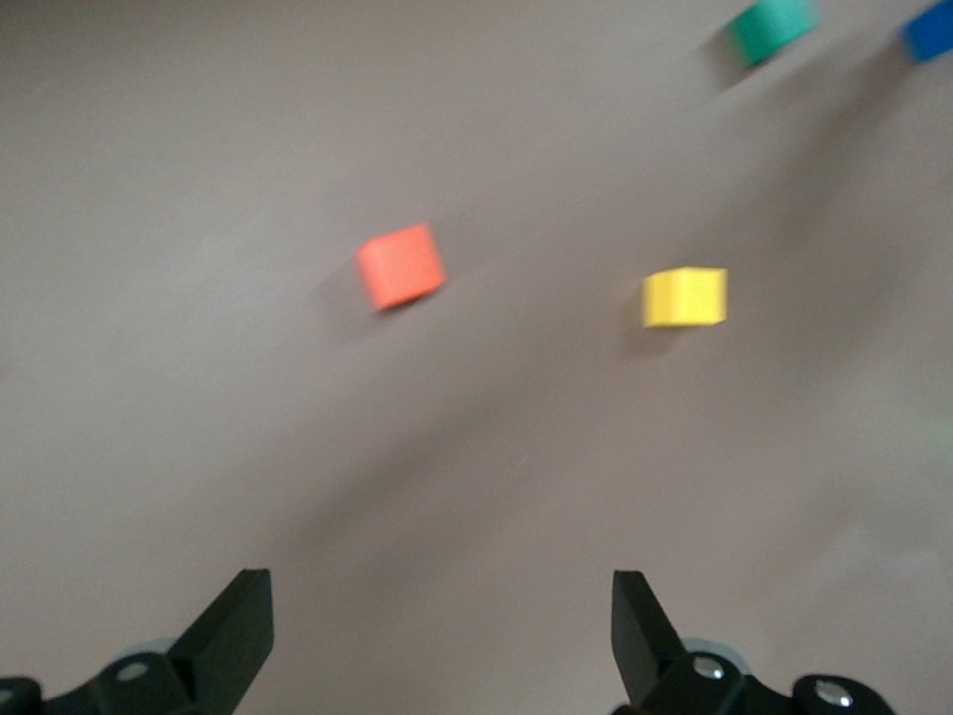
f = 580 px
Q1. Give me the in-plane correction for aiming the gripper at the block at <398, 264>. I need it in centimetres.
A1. left by 5.4, up by 11.4

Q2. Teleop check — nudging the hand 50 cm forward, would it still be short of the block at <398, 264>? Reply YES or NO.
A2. NO

